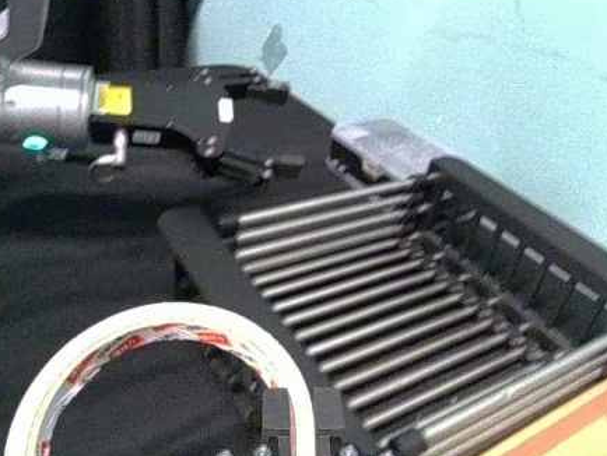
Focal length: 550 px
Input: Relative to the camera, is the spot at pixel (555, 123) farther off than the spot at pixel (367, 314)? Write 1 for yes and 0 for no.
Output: 1
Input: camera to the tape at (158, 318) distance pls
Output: 18.7 cm
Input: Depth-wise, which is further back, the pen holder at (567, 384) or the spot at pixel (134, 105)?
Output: Not in frame
